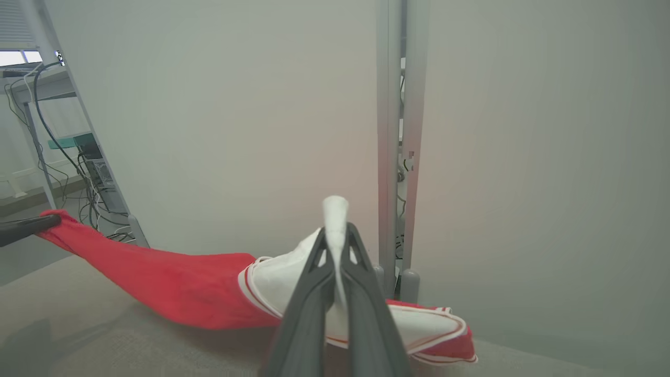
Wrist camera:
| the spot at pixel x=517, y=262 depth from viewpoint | 41.5 centimetres |
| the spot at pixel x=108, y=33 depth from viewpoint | 59.6 centimetres |
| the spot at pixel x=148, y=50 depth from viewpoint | 57.3 centimetres |
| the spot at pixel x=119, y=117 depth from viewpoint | 70.2 centimetres |
